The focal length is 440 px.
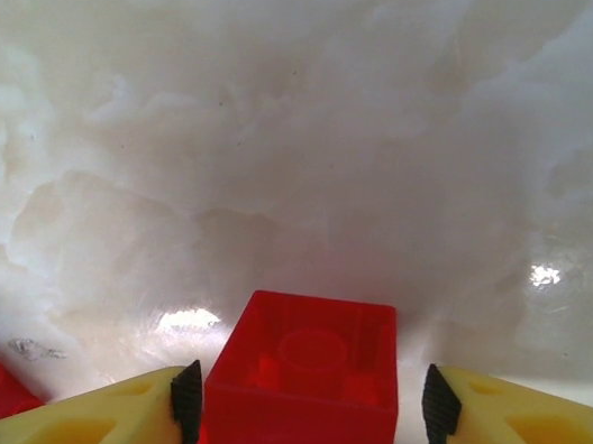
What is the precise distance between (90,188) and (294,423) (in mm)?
67

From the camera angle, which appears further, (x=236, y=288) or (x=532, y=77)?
(x=236, y=288)

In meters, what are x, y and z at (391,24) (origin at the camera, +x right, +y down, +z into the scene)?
(0.017, -0.035, 0.076)

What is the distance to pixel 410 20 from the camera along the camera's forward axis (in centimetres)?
7.6

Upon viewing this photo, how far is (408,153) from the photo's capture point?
0.084 metres

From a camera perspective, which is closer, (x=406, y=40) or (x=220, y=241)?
(x=406, y=40)

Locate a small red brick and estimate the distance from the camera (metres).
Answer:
[307, 390], 0.078 metres

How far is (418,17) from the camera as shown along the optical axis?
0.247 feet

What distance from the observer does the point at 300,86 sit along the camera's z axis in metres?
0.083

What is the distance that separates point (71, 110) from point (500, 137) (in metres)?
0.086

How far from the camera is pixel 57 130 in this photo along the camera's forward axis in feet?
0.315

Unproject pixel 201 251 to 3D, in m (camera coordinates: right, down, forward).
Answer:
(-0.021, 0.007, 0.100)

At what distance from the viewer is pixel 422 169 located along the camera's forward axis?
8.4 centimetres

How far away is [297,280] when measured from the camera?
98 millimetres

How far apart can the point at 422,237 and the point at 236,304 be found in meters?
0.045

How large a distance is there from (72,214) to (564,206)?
0.104 meters

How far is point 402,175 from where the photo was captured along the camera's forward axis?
0.279 feet
